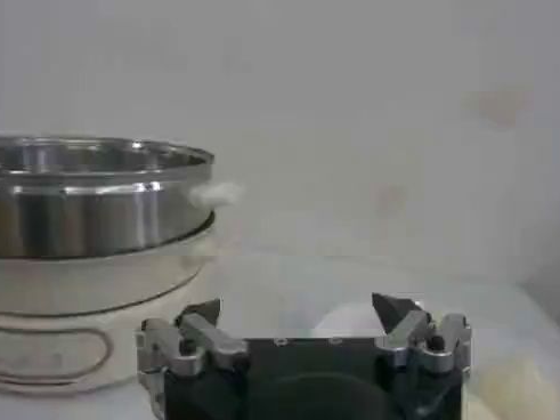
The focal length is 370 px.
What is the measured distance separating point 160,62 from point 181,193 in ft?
1.484

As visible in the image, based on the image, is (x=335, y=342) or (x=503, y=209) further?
(x=503, y=209)

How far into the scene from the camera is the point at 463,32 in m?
0.616

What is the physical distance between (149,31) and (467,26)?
0.559 meters

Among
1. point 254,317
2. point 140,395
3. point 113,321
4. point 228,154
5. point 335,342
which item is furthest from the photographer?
point 228,154

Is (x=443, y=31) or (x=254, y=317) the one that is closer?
(x=254, y=317)

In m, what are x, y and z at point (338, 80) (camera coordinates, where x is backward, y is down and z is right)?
(-0.662, -0.229, 0.103)

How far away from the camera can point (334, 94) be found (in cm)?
66.9

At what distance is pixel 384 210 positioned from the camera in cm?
70.8

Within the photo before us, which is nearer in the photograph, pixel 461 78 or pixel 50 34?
pixel 461 78

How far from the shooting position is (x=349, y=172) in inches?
27.56

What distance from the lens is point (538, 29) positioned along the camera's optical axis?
60.1 cm

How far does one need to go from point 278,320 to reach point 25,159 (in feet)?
1.303

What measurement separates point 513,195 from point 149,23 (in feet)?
2.423

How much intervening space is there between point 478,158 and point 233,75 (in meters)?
0.468

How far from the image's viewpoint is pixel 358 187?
0.704 m

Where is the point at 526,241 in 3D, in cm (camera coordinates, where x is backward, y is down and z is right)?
(-68.6, 5.8, 46.0)

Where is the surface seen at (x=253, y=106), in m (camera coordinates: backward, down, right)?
(-0.696, -0.192, -0.049)

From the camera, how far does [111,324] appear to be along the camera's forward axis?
1.120ft

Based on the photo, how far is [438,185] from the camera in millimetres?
683

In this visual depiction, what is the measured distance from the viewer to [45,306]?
321mm

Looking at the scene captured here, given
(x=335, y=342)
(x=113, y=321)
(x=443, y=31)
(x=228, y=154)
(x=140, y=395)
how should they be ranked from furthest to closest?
1. (x=228, y=154)
2. (x=443, y=31)
3. (x=140, y=395)
4. (x=113, y=321)
5. (x=335, y=342)

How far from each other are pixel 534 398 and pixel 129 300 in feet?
1.418
